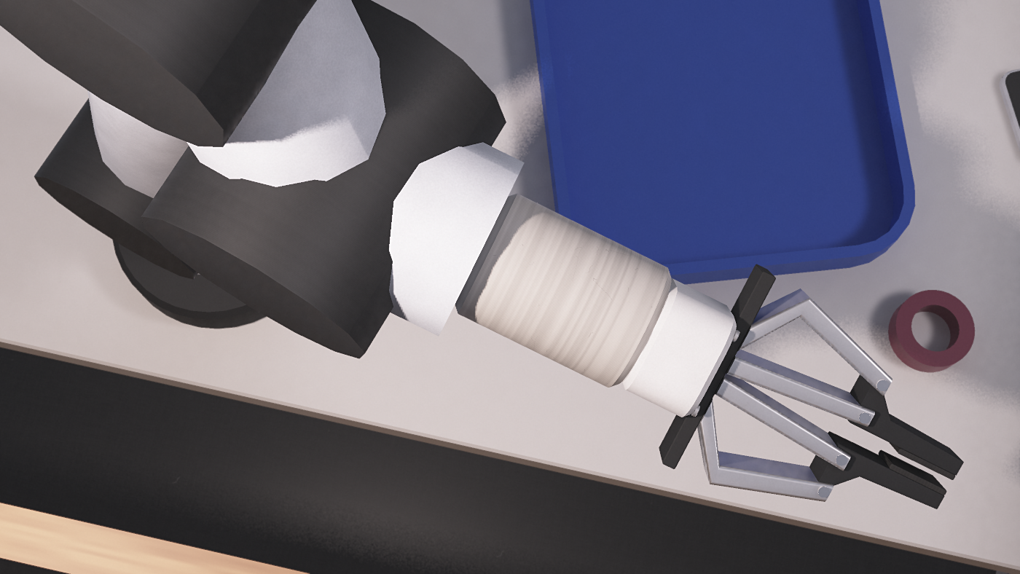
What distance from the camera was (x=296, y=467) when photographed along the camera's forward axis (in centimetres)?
158.9

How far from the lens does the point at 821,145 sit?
100.3cm

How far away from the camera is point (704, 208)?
98.9cm

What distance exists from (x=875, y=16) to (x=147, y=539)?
66.2 centimetres

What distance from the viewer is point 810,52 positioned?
102.1 centimetres

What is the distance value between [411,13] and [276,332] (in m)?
0.251

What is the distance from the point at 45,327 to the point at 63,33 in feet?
1.783

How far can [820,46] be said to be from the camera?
1.022 metres

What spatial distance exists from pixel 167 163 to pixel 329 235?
17.8 cm

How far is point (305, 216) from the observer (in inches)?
20.78

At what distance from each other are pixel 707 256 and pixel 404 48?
47.5 cm

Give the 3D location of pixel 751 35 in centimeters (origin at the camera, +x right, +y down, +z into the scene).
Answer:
(17.3, -18.0, 102.3)

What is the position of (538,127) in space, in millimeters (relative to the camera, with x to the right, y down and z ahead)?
(20, -112, 1006)

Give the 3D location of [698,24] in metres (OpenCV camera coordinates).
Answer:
(0.135, -0.188, 1.025)

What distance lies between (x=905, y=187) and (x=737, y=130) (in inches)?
4.78

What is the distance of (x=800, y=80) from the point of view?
1.015 m

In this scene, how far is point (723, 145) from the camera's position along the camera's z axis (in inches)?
39.43

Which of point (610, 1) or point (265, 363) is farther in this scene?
point (610, 1)

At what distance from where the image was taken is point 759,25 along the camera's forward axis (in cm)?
102.5
